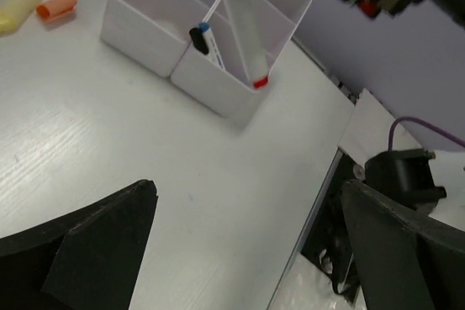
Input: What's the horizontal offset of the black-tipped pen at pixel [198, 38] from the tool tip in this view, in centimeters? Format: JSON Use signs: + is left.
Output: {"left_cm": 5.9}
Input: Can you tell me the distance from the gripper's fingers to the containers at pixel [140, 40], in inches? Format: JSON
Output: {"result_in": 11.2}
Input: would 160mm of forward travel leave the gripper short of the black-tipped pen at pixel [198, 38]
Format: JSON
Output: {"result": true}
